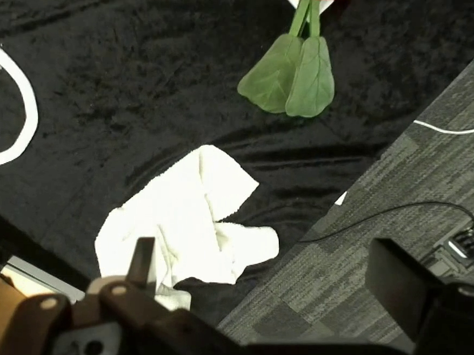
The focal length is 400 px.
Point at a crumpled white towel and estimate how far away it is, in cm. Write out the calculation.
Position in the image: (176, 216)
Opposite edges: (148, 182), (215, 282)
Apparent size = √((215 - 148)² + (282 - 182)²) = 120 px
True size ≈ 16.2 cm
Distance = focal length · true size / apparent size = 400 · 16.2 / 120 = 54.0 cm
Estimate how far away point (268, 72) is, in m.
0.43
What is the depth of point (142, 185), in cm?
50.8
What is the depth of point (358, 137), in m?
0.45
